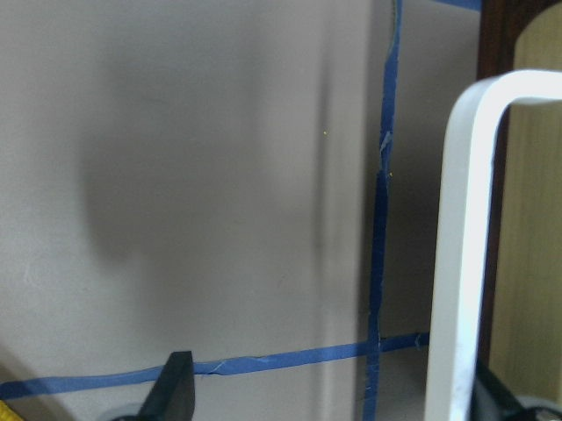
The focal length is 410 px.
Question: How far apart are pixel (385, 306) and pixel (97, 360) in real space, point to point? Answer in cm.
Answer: approximately 19.0 cm

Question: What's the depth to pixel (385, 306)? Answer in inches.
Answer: approximately 11.5 in

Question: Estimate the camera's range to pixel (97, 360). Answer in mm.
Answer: approximately 232 mm

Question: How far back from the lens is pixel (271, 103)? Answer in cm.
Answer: approximately 24.8 cm

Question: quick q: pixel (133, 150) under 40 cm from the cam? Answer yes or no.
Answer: yes

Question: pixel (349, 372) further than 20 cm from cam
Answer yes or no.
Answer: yes

